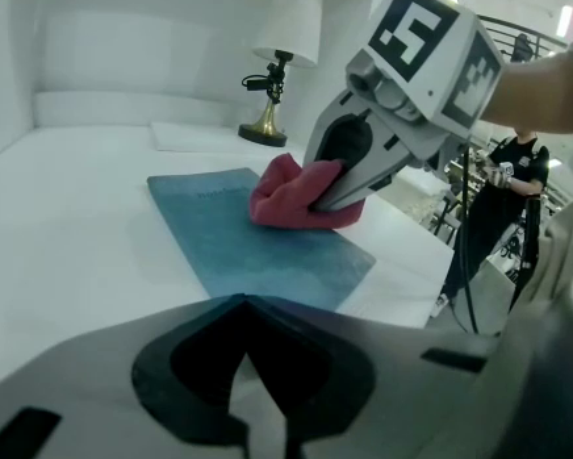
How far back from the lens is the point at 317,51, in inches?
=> approximately 13.8 inches
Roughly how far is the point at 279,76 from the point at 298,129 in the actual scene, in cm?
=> approximately 19.5 centimeters
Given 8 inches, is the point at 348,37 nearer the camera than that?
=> no
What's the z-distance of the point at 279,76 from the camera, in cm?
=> approximately 39.0 centimeters
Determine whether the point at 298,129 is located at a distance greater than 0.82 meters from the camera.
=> no
